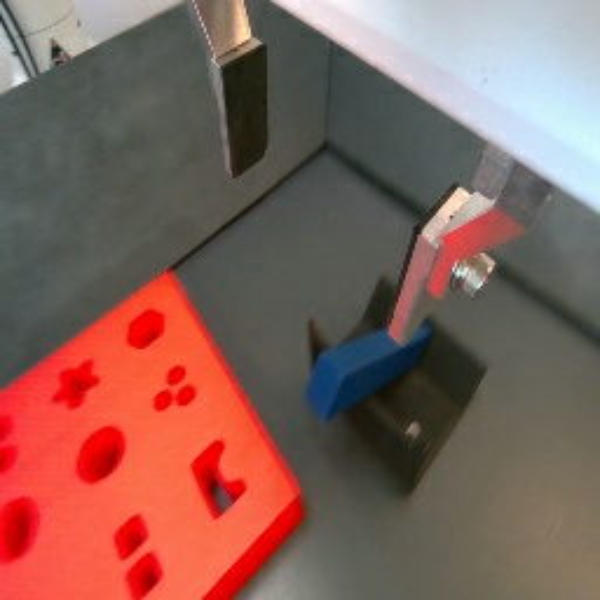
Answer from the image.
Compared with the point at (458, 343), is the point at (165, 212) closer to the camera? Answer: No.
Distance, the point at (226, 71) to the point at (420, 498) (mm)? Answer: They're about 292 millimetres apart.
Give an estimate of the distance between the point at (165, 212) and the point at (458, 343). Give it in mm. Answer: 350 millimetres
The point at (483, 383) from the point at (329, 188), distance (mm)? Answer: Close to 275 millimetres.
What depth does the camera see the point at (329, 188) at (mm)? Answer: 514 millimetres.
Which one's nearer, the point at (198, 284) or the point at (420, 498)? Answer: the point at (420, 498)
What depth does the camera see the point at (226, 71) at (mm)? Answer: That's 119 millimetres.
